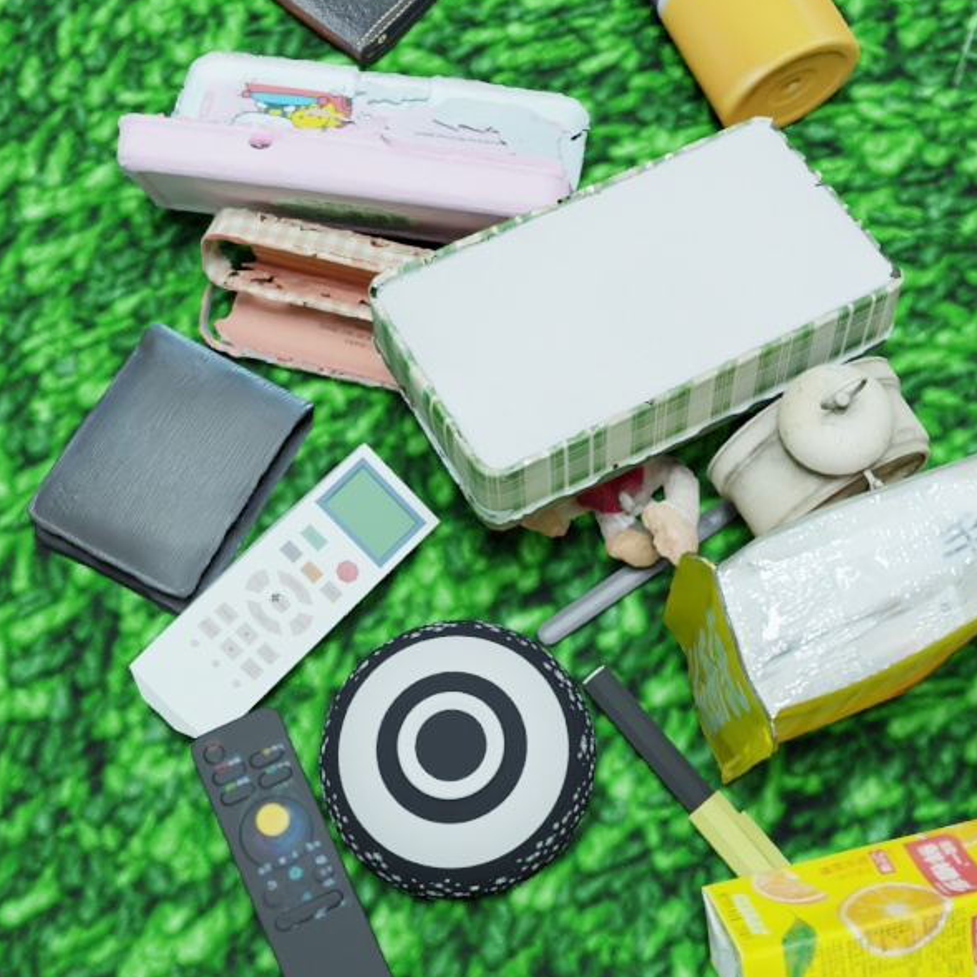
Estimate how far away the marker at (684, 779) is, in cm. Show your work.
Edges: (586, 677), (771, 871)
Physical size across the view ≈ 11.8 cm
Size in pixels = √((771 − 586)² + (871 − 677)²) = 268 px
Focal length ≈ 1520 px
Distance from the camera = focal length × physical size / size in pixels = 1520 × 11.8 / 268 = 66.9 cm
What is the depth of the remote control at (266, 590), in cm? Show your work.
Edges: (160, 716), (400, 479)
Physical size across the view ≈ 15.0 cm
Size in pixels = √((400 − 160)² + (716 − 479)²) = 337 px
Distance from the camera = focal length × physical size / size in pixels = 1520 × 15.0 / 337 = 67.7 cm
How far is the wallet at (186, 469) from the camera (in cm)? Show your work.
Edges: (235, 361), (103, 574)
Physical size across the view ≈ 11.4 cm
Size in pixels = √((235 − 103)² + (574 − 361)²) = 251 px
Distance from the camera = focal length × physical size / size in pixels = 1520 × 11.4 / 251 = 69.0 cm
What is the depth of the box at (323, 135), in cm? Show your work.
Edges: (118, 123), (579, 179)
Physical size across the view ≈ 21.8 cm
Size in pixels = √((579 − 118)² + (179 − 123)²) = 464 px
Distance from the camera = focal length × physical size / size in pixels = 1520 × 21.8 / 464 = 71.4 cm
